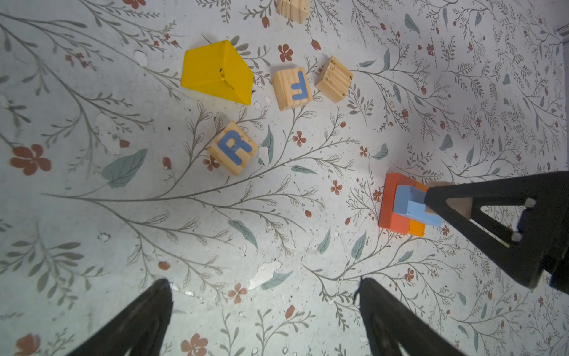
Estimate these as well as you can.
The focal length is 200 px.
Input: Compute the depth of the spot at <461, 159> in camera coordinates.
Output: 0.298 m from the camera.
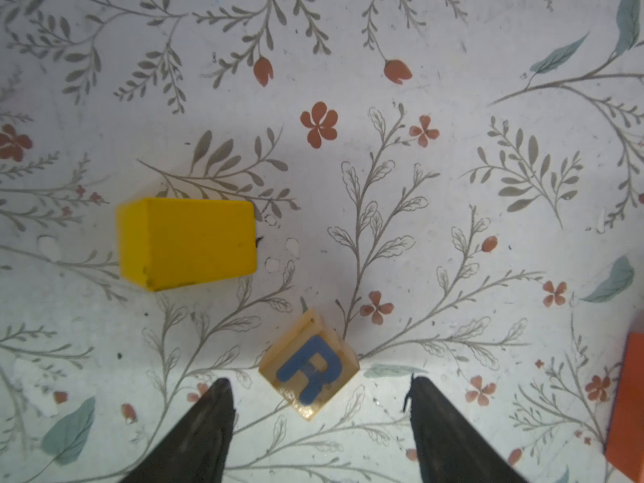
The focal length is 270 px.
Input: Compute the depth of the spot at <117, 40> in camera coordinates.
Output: 0.112 m from the camera.
